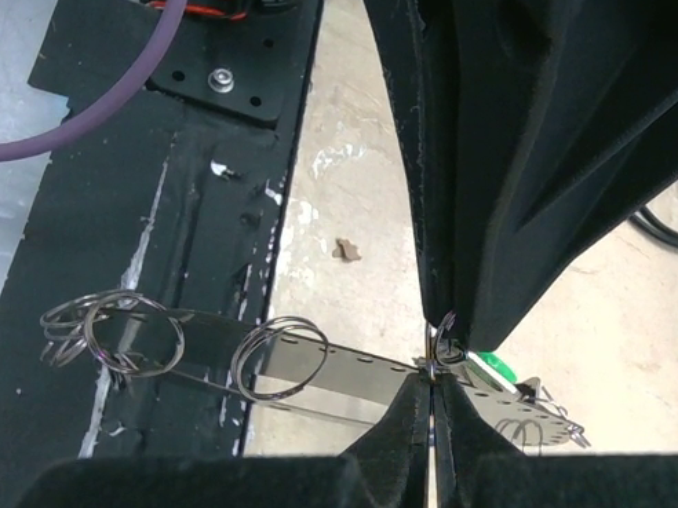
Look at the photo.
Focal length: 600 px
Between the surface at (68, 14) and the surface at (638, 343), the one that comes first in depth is the surface at (68, 14).
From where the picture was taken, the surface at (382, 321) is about 33.5 cm away.
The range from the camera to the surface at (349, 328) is 32.8 cm.
